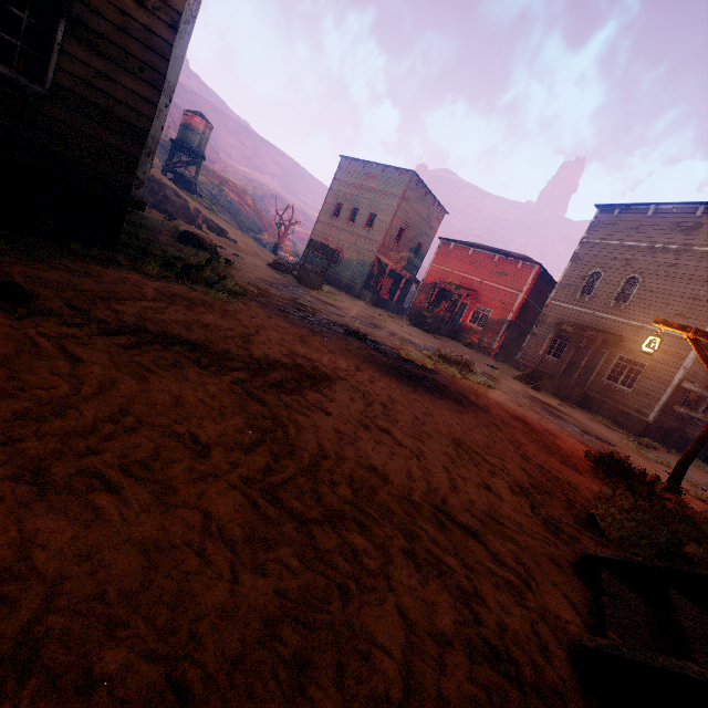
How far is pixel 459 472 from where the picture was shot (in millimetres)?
3588

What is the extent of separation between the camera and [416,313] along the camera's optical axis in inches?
1136

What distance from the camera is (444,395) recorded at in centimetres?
700

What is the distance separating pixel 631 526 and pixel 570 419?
30.6 ft

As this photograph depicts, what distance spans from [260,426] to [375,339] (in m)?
8.01

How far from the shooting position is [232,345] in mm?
4328

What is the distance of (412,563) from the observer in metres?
2.02

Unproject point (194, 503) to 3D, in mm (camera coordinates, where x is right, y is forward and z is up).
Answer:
(-787, 1742, -738)

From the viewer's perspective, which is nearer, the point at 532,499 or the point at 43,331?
the point at 43,331

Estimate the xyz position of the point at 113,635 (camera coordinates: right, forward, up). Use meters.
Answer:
(-0.76, 1.12, -0.89)

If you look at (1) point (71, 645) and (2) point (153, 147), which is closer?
(1) point (71, 645)

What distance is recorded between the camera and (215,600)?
1342 millimetres

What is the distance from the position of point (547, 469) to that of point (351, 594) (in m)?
4.48

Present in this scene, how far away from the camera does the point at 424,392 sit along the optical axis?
652 cm

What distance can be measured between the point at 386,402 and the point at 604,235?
72.9 feet

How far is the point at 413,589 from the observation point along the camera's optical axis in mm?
1850

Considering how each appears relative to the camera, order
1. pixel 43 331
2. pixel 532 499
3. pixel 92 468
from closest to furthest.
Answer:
pixel 92 468 < pixel 43 331 < pixel 532 499

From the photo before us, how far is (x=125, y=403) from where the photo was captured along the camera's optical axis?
228cm

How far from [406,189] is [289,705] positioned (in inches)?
1253

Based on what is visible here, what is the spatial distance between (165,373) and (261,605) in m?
2.08

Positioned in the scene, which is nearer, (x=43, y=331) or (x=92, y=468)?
(x=92, y=468)

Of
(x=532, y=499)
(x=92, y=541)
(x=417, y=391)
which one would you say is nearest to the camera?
(x=92, y=541)

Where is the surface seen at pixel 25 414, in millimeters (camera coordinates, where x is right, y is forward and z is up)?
(-1712, 1848, -315)
